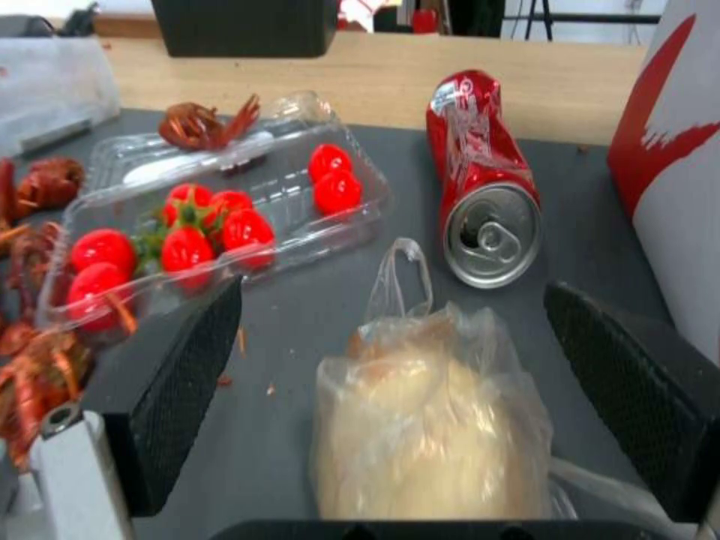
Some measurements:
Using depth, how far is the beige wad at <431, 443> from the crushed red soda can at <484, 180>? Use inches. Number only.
4.8
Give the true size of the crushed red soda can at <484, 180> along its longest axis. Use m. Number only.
0.143
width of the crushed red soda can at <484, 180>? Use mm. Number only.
52
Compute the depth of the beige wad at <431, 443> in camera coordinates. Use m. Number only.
0.110
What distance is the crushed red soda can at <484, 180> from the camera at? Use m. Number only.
0.193
